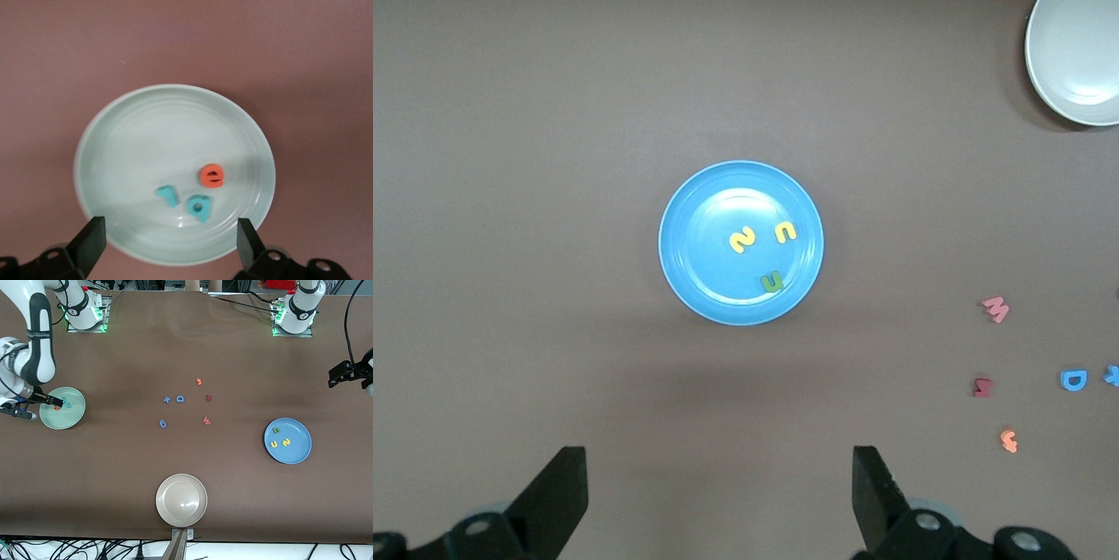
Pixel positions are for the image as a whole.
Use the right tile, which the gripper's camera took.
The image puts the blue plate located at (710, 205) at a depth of 550 millimeters.
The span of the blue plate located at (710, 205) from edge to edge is 199 millimeters.
